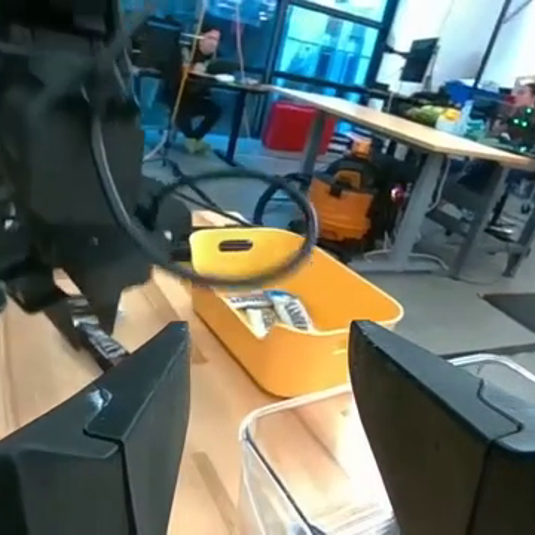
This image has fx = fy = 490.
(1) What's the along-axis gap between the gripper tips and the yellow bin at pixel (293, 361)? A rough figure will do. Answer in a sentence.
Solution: Moving straight along its axis, the tool tip reaches the level of the yellow bin at pixel (293, 361) after 24 centimetres.
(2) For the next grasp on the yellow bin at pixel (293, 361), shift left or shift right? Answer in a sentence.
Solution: The yellow bin at pixel (293, 361) is positioned to the gripper's right.
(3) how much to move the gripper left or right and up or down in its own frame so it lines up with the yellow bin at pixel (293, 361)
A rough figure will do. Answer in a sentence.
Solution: The sideways and vertical offset from the gripper's axis to the yellow bin at pixel (293, 361) is 3 centimetres to the right and 15 centimetres down.
